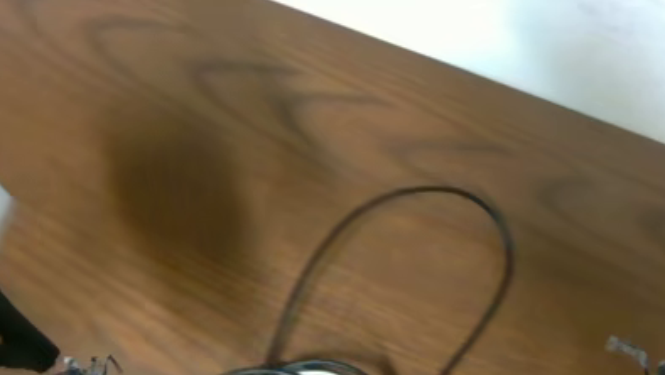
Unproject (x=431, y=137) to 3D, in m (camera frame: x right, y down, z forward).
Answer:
(0.089, -0.044, 0.492)

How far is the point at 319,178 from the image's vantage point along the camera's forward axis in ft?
1.559

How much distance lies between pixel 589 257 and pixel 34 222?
460 mm

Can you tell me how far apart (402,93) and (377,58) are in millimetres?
46

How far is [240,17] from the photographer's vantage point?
0.550m

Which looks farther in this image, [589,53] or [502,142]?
[502,142]

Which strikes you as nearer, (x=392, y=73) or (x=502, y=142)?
(x=502, y=142)

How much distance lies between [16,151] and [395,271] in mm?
344

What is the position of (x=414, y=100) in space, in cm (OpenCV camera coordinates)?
(7.6, -7.9, 50.9)

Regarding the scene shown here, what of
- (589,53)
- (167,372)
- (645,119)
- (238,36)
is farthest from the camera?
(238,36)

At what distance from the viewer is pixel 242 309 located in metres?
0.426

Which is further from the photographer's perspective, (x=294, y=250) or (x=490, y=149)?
(x=490, y=149)

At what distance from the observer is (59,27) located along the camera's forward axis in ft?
1.792

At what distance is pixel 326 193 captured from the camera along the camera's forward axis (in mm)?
469

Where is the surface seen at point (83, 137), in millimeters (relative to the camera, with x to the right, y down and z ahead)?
(-218, -43, 494)

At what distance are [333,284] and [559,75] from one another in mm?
268

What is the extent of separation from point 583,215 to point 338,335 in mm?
232

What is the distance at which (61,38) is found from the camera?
54.1 centimetres

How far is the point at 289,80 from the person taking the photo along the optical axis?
51.9cm

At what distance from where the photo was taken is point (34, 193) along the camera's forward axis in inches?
18.54

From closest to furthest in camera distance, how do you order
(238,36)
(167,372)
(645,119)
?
(167,372)
(645,119)
(238,36)

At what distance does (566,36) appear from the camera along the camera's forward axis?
44.1 cm

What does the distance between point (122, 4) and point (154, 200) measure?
0.715 feet
